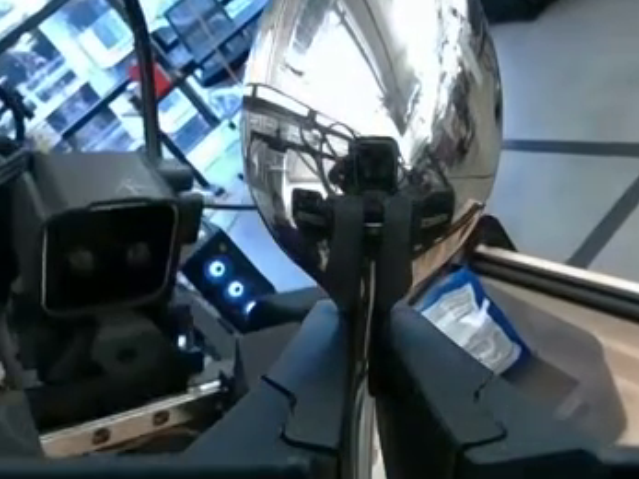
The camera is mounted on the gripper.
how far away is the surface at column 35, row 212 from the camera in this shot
0.183 meters
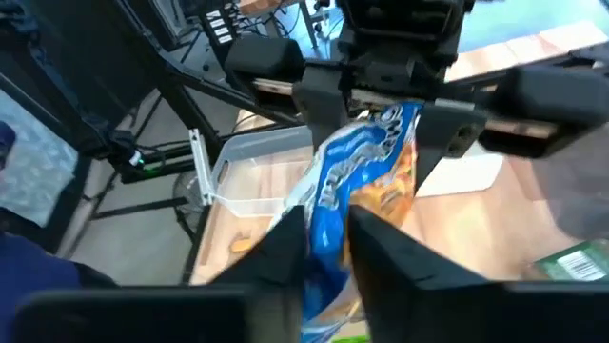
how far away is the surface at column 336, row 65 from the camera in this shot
0.165 meters
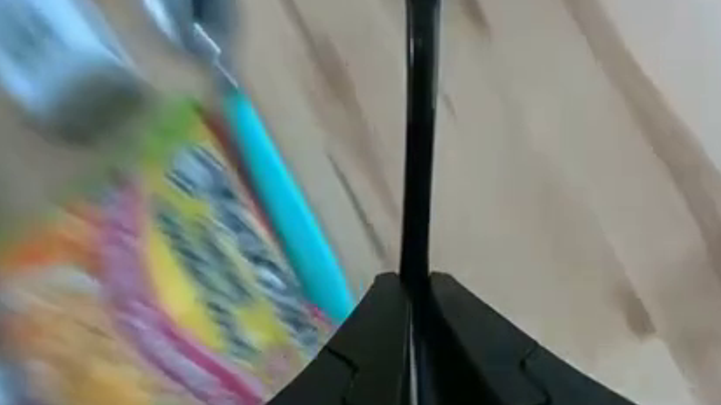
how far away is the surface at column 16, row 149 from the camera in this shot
0.275 meters
